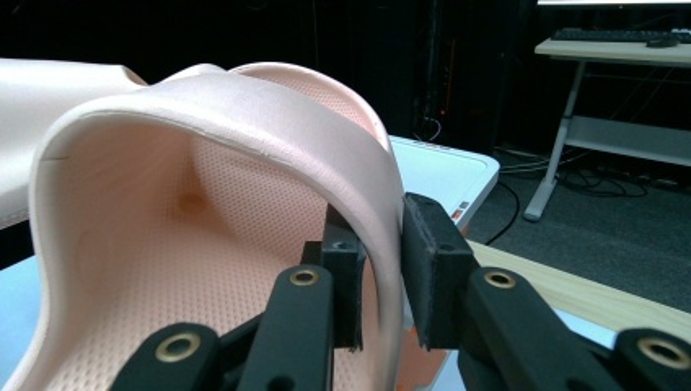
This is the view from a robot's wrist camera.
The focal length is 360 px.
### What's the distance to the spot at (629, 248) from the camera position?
1.44 m

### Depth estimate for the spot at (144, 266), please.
0.15 m

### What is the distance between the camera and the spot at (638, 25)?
1.46 m

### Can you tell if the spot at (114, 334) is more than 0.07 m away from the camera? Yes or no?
yes

